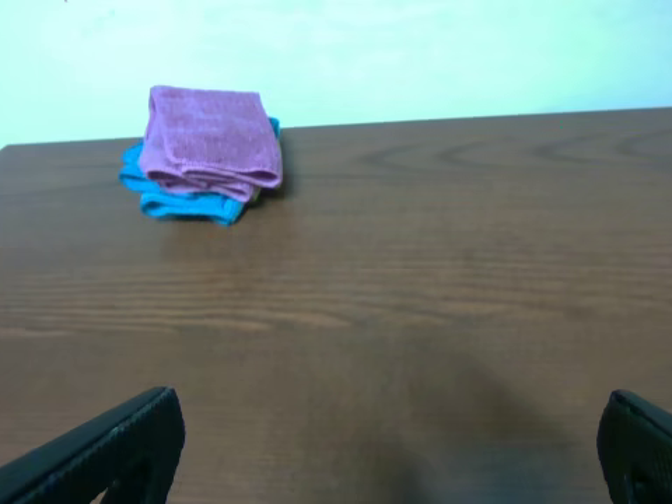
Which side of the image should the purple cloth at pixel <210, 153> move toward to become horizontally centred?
Right
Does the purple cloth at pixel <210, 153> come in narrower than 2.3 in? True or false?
False
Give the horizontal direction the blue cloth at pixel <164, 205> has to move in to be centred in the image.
Right
